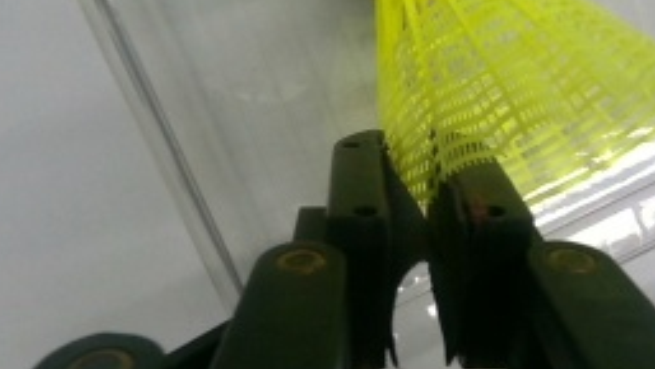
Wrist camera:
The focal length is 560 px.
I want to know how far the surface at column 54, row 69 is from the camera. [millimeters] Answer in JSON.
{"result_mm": 135}
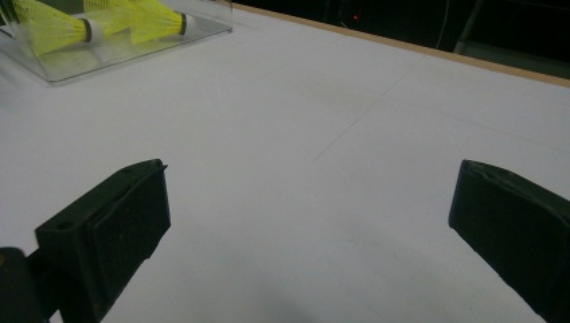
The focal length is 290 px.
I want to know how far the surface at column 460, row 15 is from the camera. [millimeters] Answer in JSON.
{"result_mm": 1350}
